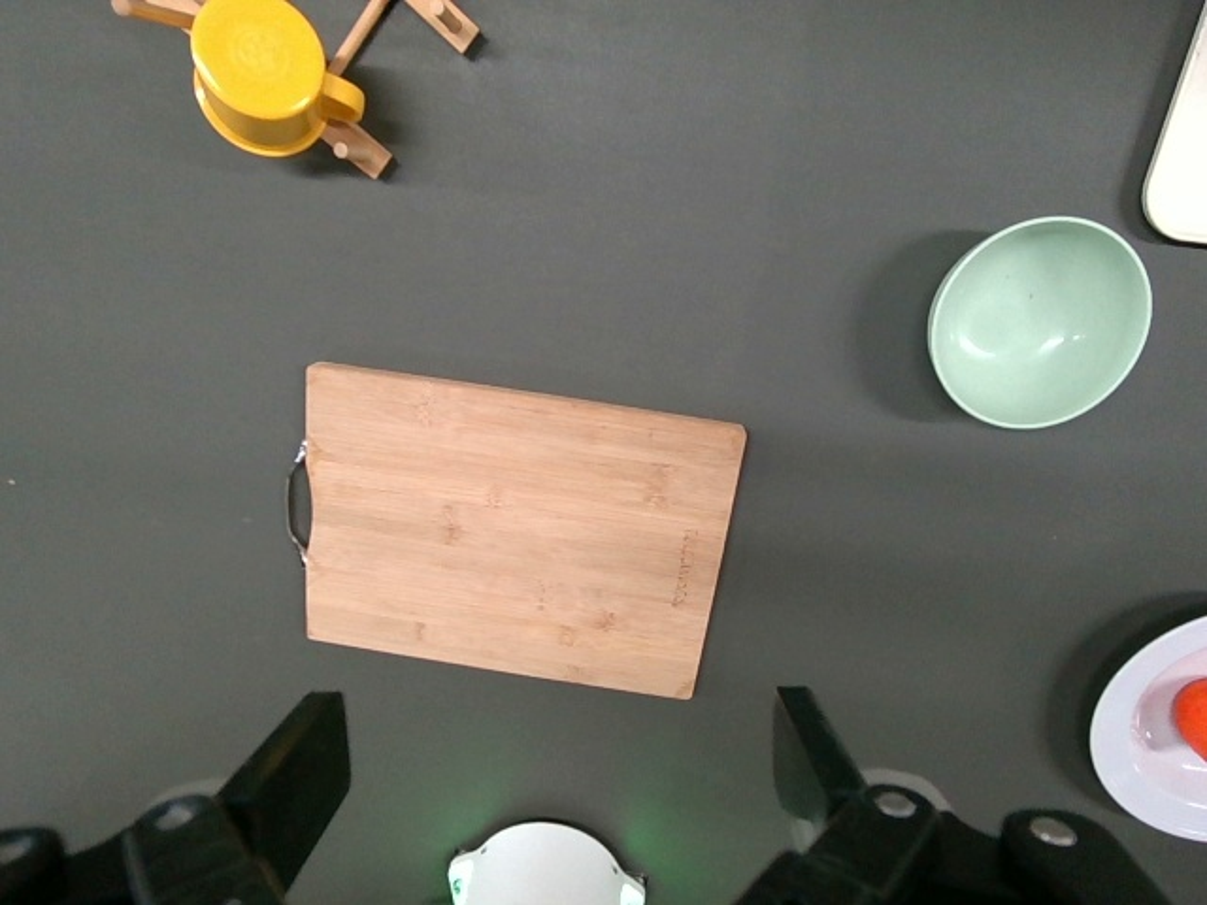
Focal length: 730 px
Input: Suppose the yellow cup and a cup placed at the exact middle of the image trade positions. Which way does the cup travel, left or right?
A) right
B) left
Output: B
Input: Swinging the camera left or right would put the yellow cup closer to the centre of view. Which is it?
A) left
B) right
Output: A
